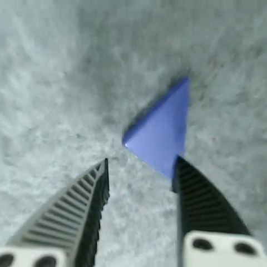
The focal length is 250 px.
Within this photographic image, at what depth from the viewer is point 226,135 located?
147mm

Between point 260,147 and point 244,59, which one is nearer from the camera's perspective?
point 244,59

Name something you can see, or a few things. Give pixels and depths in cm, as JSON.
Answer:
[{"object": "blue triangle", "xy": [160, 130], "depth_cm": 13.8}]

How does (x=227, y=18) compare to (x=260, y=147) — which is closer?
(x=227, y=18)

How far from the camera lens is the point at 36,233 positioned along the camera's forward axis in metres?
0.080

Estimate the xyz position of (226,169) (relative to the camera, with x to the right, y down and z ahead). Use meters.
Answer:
(0.058, 0.023, 0.158)

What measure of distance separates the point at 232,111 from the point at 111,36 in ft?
0.250

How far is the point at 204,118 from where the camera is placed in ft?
0.462

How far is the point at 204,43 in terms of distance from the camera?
12.3 centimetres

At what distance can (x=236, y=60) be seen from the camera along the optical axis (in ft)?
0.420

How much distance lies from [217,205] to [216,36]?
0.079m

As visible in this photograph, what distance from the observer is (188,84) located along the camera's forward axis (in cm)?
12.8

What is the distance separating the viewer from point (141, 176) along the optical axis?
0.154 metres

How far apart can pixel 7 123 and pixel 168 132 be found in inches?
3.36

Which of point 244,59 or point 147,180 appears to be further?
point 147,180

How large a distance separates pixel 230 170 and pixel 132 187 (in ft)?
0.203

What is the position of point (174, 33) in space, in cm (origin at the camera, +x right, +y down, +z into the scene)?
(1.9, -4.7, 11.9)

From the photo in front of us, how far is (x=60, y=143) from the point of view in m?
0.141
